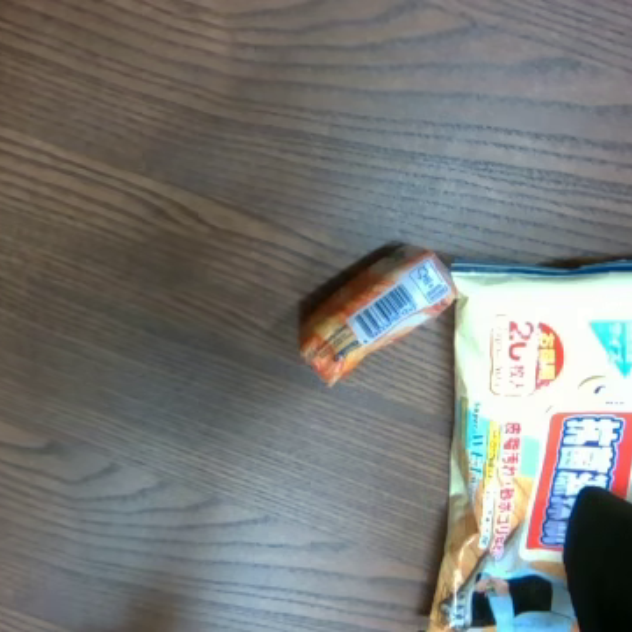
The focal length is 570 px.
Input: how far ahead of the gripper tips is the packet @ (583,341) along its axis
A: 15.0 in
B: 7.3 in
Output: B
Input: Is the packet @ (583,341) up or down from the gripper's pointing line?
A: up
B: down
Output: B
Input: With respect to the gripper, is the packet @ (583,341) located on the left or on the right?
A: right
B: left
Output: A
